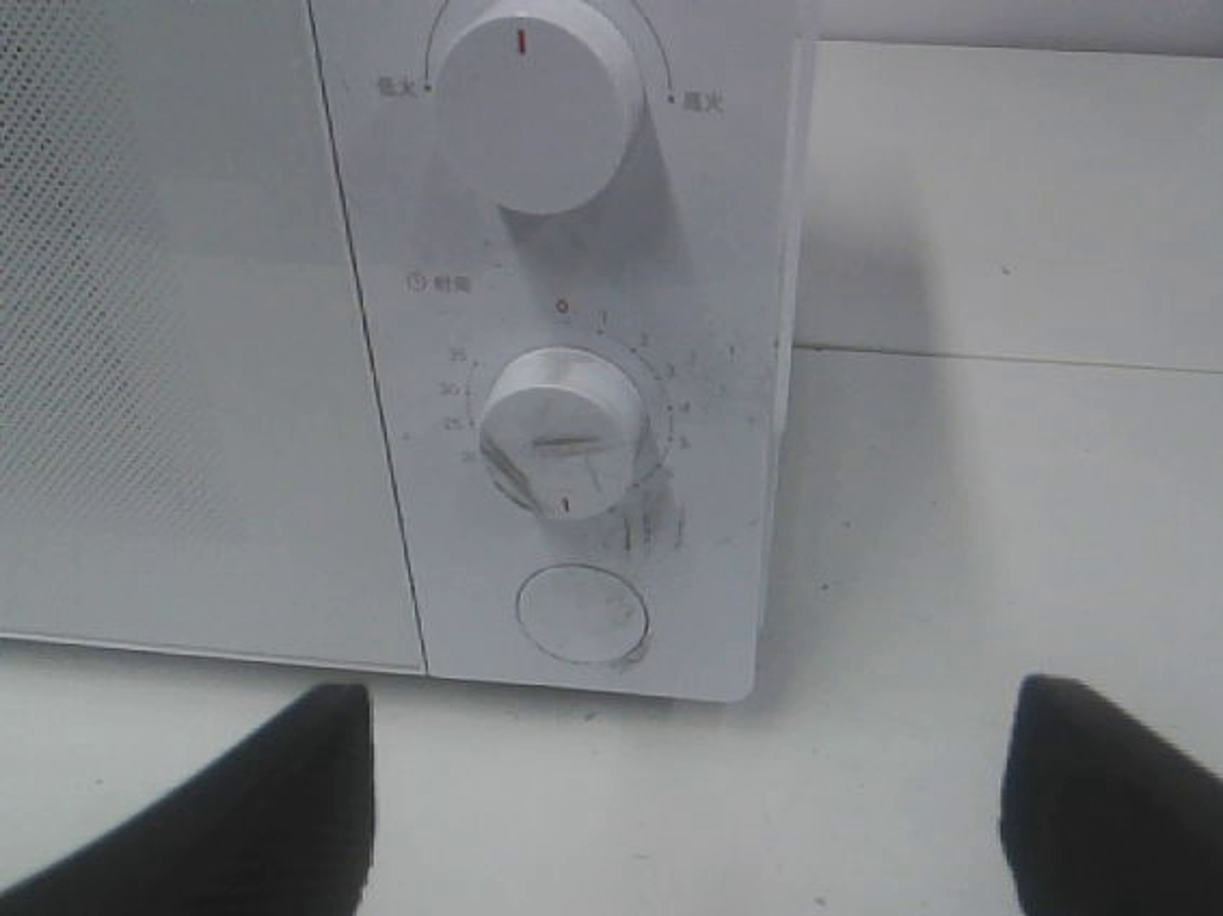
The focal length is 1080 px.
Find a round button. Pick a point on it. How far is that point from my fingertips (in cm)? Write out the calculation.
Where the fingertips would meet: pixel (693, 757), depth ≈ 12.0 cm
Round button: pixel (586, 616), depth ≈ 28.7 cm
Forward = object depth - fingertip depth = 28.7 - 12.0 = 16.7 cm
Right of the fingertips ≈ -2.8 cm
Down from the fingertips ≈ 0.6 cm
Total distance = √(forward² + right² + down²) = √(16.7² + (-2.8)² + 0.6²) = 16.9 cm
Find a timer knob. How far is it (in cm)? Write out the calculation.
Position in the image: (565, 424)
Opposite edges: (546, 520), (576, 350)
Span in pixels = √((576 - 546)² + (520 - 350)²) = 173 px
Real span ≈ 4.0 cm
Depth = focal length · real span / span in pixels = 1080 · 4.0 / 173 = 25.0 cm
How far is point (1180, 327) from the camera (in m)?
0.54
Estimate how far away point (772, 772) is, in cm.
30.2
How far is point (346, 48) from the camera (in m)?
0.21
